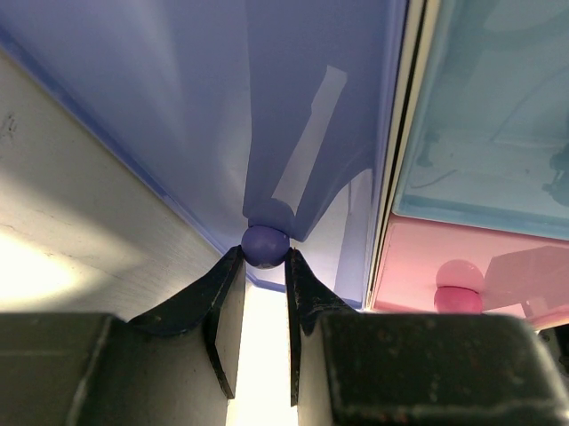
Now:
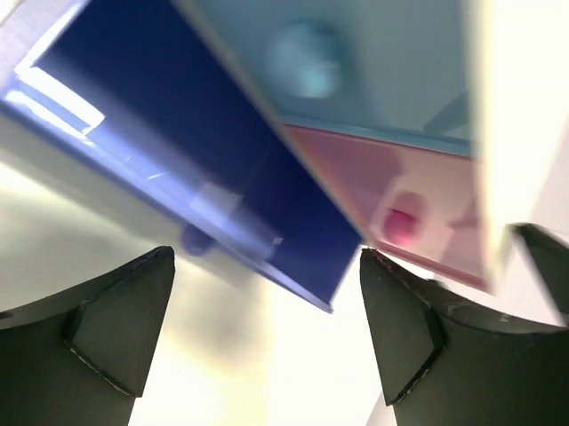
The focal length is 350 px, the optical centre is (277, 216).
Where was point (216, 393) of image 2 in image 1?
out of view
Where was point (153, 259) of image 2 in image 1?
on the gripper
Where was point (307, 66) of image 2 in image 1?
moved
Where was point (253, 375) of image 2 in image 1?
out of view
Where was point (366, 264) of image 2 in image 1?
on the gripper
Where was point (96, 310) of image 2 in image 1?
on the gripper
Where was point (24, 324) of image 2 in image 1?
on the gripper
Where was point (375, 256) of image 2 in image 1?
on the gripper
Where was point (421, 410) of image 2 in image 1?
on the gripper
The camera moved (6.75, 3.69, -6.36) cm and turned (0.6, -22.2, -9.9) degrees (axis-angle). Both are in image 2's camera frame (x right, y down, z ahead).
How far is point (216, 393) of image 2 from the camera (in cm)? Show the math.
Same point in image 1: out of view, so can't triangulate
Depth ≈ 30.3 cm
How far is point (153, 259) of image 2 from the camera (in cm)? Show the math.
Same point in image 1: it moves with the camera, so can't triangulate
Depth ≈ 12.7 cm
